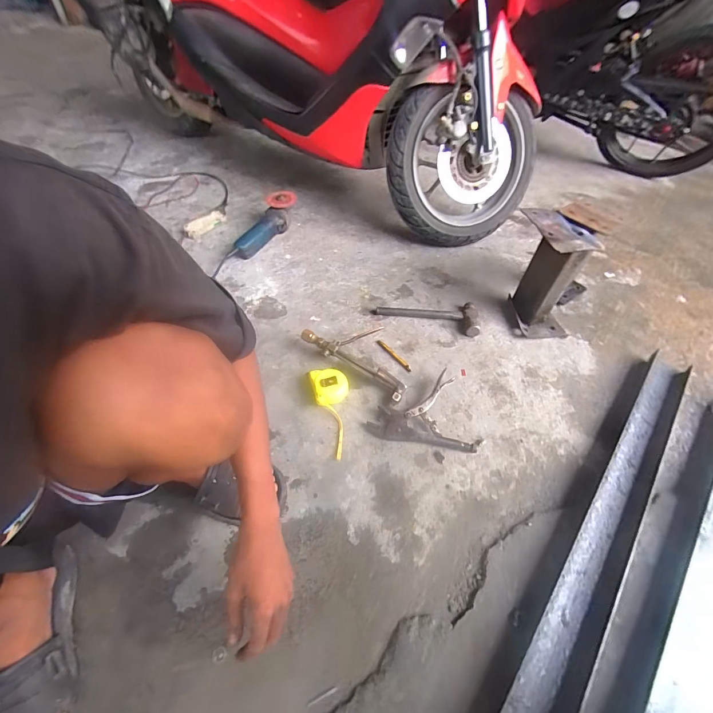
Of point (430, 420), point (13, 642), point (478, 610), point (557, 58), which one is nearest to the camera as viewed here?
point (13, 642)

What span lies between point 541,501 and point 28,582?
2.470 ft

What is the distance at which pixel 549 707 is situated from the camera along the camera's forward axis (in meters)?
0.434

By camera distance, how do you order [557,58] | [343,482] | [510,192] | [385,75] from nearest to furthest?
[343,482] < [385,75] < [510,192] < [557,58]

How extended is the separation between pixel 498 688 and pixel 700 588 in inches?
13.26

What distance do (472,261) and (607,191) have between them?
32.50 inches

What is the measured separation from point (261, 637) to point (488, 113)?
45.34 inches

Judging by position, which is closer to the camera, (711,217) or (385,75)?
(385,75)

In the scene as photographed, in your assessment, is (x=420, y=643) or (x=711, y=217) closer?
(x=420, y=643)

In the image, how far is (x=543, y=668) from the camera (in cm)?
46.2

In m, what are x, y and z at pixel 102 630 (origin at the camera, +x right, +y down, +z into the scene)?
(-0.345, 0.373, 0.458)

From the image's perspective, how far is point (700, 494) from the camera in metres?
0.617

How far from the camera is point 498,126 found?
884 millimetres

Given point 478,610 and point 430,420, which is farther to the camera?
point 430,420

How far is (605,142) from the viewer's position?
139.0cm

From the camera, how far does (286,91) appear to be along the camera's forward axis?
1.007 metres

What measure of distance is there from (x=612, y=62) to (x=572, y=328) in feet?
3.451

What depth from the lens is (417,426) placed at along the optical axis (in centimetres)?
68.1

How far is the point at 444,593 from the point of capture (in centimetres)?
51.8

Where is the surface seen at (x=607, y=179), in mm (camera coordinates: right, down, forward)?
(1064, -749, 1427)

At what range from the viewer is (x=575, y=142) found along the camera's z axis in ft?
4.758

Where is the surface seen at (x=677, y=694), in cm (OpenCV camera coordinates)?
(39.9, 41.9, 41.9)

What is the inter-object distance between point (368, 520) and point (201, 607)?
0.274 meters
